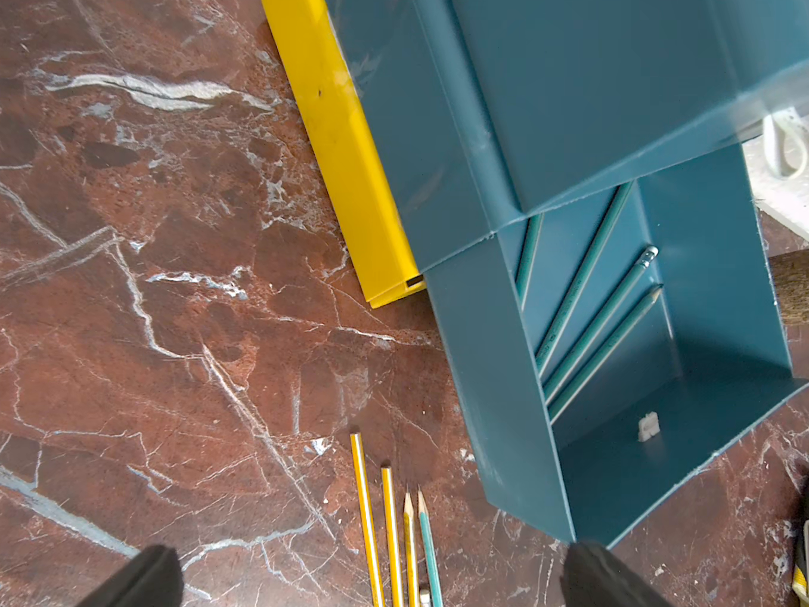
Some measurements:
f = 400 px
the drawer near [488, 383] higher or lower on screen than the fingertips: higher
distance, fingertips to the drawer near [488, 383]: 11 centimeters
